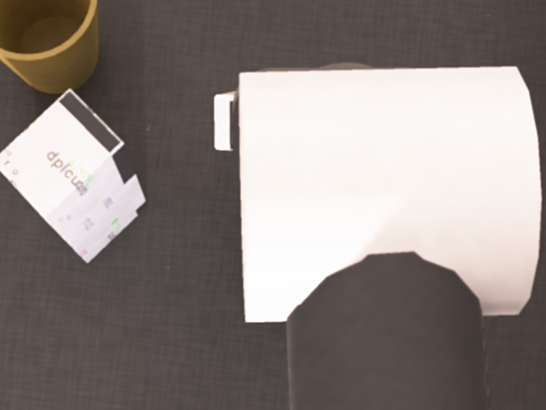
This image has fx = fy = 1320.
How far into the scene is the point at (309, 126), counting from the camera?
42.8 cm
Which is more close to camera, the box at (74, 175) or the point at (56, 234)?
The box at (74, 175)
Compute the norm of the vector from the box at (74, 175) to the cup at (37, 25).
21.3 cm
How big is the depth gap between the point at (514, 63) and the point at (399, 72)?
31.7 cm
what is distance of the cup at (37, 25) to the camera
75.8 cm
